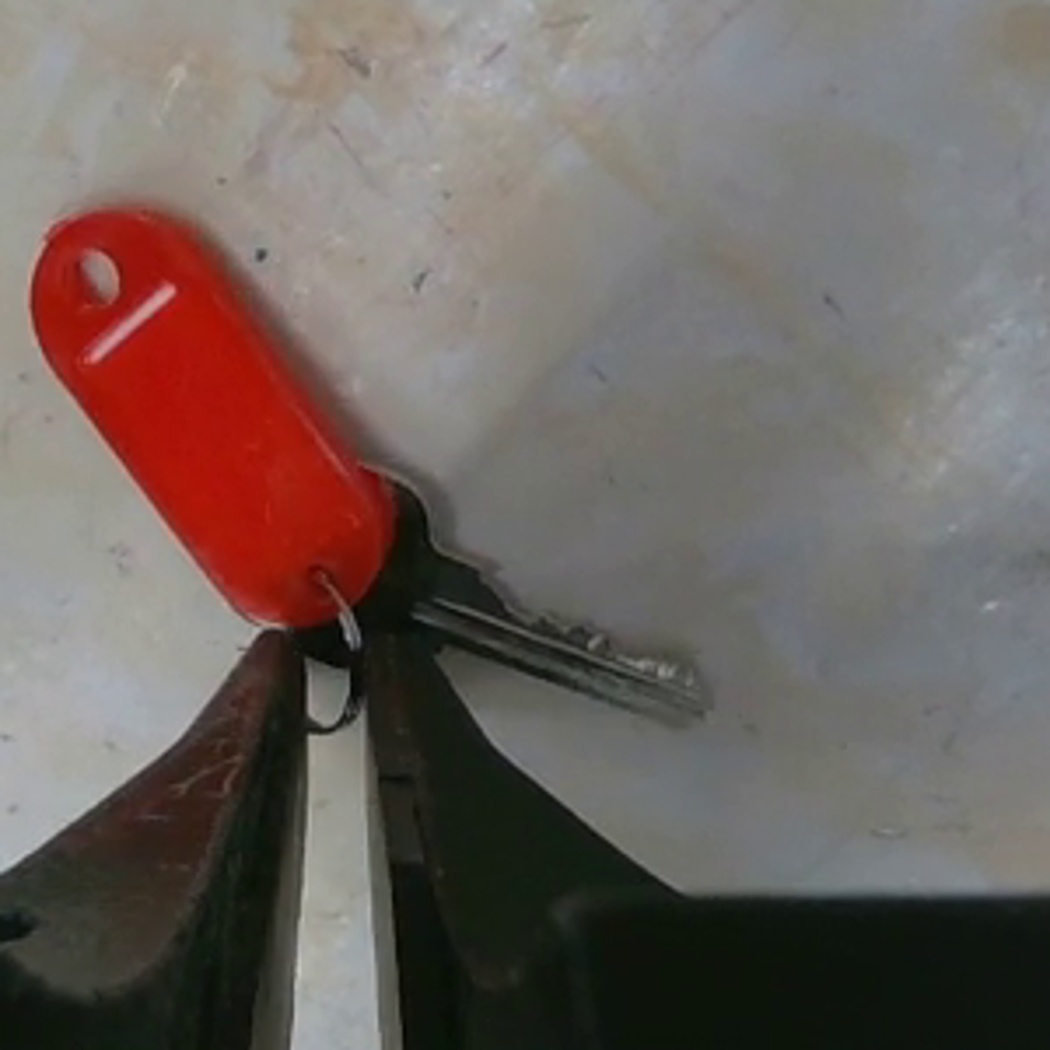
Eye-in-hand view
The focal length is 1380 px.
- If this photo is mirrored horizontally, which side of the small key at (428, 589) will the red-tagged key at (148, 334) be on, left or right?
= right
- When passing the red-tagged key at (148, 334) over to the small key at (428, 589), does the object travel rightward in the photo?
= yes
